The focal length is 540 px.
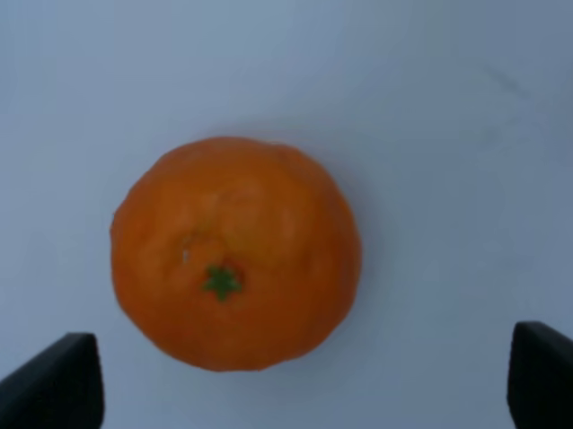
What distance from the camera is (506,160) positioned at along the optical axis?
0.573ft

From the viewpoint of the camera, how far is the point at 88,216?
0.608 feet

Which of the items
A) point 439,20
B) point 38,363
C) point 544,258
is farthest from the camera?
point 544,258

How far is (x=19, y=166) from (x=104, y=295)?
52mm

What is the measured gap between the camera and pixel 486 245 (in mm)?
183

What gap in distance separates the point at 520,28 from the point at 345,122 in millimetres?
58

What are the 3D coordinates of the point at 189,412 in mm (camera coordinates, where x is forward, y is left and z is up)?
(206, 37, -75)

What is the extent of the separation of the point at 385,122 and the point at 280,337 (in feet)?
0.249

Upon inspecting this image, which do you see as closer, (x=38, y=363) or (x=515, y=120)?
(x=38, y=363)

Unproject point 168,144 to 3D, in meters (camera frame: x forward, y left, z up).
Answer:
(0.176, 0.038, 0.023)

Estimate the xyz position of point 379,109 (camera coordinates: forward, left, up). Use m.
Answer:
(0.171, -0.029, 0.033)

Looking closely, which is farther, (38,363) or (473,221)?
(473,221)

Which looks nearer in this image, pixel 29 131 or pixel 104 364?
pixel 29 131

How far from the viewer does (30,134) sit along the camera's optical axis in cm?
17.7

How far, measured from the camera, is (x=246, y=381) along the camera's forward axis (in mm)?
202

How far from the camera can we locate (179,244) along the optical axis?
5.35 inches

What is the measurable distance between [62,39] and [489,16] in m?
0.129

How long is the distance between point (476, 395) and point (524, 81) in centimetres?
11.2

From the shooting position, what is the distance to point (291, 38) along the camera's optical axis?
6.52 inches

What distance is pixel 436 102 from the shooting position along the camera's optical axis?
17.0cm

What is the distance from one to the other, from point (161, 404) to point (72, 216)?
0.256 ft

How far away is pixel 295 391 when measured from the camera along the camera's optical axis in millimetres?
202

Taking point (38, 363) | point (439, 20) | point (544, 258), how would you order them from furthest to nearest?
point (544, 258) > point (439, 20) > point (38, 363)
